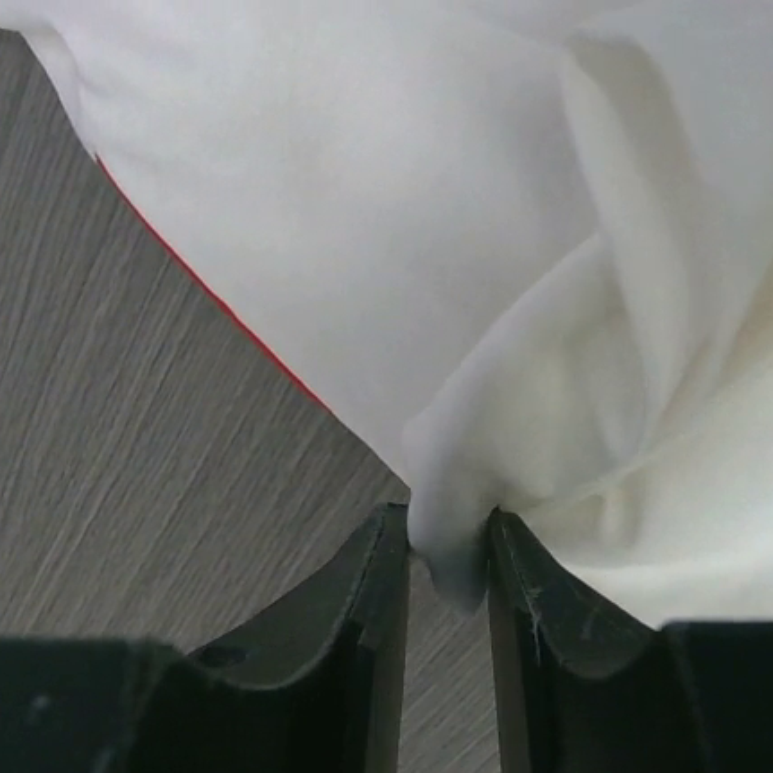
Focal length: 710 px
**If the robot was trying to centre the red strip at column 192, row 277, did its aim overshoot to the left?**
No.

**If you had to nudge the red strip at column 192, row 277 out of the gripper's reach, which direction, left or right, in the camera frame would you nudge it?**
Left.

